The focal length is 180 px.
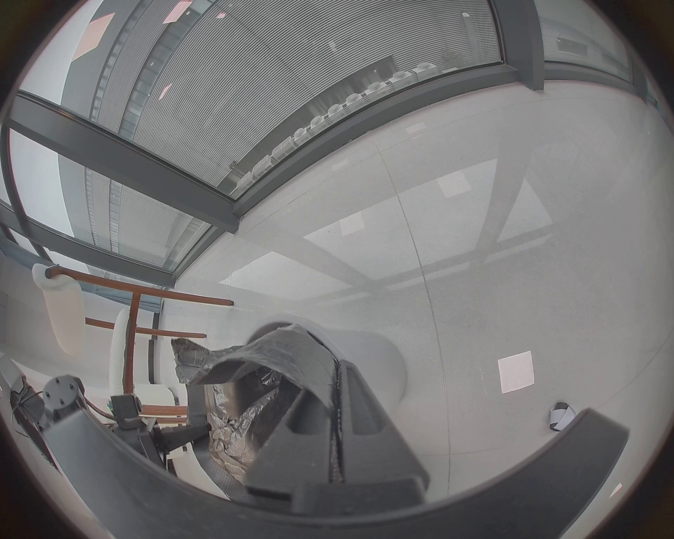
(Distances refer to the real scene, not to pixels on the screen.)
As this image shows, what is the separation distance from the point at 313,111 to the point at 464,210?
24.00 inches

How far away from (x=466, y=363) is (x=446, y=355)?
0.040 metres

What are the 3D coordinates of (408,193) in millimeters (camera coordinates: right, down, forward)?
(180, -189, 414)

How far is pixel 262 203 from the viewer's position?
0.802m

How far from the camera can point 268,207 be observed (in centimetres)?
75.9

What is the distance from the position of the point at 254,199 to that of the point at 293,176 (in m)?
0.241

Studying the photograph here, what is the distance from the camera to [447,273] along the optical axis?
32.5 centimetres

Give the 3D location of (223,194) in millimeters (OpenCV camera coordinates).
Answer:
(-590, -393, 811)

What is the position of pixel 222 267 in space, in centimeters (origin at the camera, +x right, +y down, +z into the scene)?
(-60.2, -1.2, 86.4)

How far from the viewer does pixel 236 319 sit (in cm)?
67.7

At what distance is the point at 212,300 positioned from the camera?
645 millimetres

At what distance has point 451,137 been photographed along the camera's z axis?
14.89 inches

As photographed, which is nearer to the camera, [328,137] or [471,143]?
[471,143]

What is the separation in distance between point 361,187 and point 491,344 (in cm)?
49.8

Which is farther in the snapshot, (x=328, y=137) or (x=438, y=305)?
(x=328, y=137)

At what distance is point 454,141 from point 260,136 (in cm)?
68.1

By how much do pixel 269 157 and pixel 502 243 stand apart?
0.860 m

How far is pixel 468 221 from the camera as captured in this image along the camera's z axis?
322mm

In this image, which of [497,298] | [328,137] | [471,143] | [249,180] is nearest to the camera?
[497,298]

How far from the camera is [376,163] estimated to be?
1.627 feet

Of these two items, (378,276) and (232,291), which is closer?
(378,276)

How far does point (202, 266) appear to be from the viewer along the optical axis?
3.443 feet

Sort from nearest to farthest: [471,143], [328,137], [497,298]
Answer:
[497,298]
[471,143]
[328,137]
